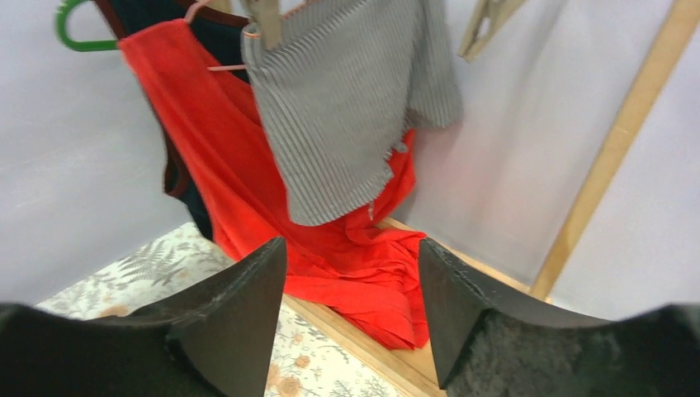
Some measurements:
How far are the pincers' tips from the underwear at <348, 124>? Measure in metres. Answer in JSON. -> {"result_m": 0.328}
